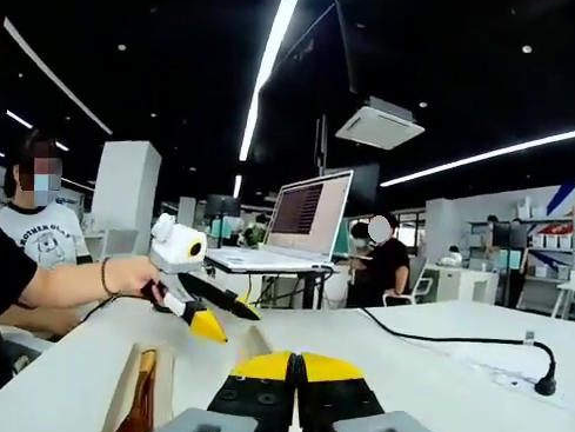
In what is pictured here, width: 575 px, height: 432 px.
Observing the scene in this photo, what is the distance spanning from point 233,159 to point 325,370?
5.514 m

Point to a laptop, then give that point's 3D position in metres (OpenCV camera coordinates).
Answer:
(301, 223), at (0.041, 0.020, 0.715)

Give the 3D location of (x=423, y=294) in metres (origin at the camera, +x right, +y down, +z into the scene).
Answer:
(1.908, 1.067, 2.959)

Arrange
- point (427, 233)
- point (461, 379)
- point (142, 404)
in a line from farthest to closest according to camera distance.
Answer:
point (427, 233), point (461, 379), point (142, 404)

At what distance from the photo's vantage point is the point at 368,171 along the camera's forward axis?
1917 mm

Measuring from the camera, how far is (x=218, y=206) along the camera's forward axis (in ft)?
13.702

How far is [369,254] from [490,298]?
8.610 ft

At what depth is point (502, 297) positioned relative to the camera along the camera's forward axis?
2.587 metres

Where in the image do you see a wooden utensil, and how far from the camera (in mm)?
[145,400], 143 mm

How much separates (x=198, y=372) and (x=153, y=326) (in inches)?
6.51

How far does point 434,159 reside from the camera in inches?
159.10

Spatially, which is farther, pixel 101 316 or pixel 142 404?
pixel 101 316

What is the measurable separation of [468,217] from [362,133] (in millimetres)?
3489

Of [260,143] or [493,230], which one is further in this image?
[260,143]

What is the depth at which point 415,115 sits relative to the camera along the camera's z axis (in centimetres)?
301.5

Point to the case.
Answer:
(113, 419)

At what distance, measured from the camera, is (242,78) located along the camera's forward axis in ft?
9.101

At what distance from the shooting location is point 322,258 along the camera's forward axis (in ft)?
1.902

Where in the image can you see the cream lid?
[249, 343]

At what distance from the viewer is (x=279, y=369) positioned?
8.5cm

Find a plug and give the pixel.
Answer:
(542, 383)

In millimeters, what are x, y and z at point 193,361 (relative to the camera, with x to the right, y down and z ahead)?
(-122, 181, 258)
